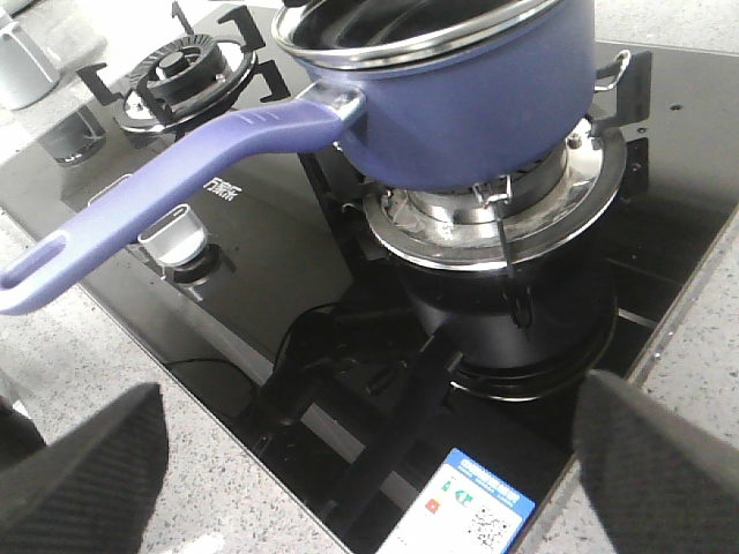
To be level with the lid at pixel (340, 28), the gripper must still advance 234 millimetres.
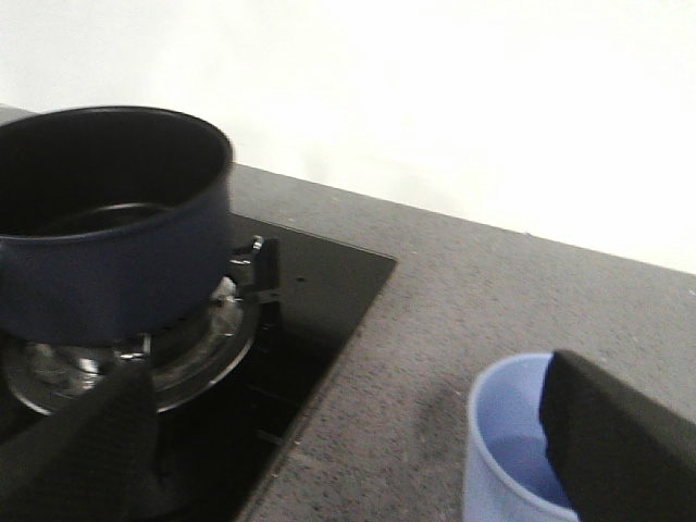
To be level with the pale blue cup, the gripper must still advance 61 millimetres.
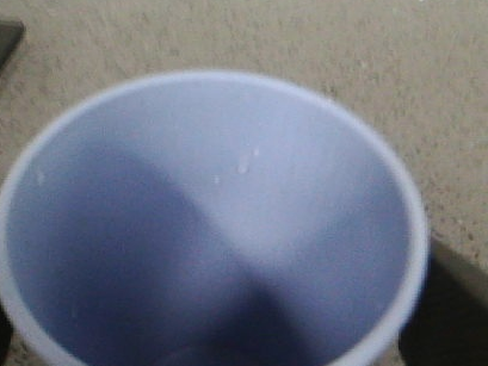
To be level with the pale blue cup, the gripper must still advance 29 millimetres.
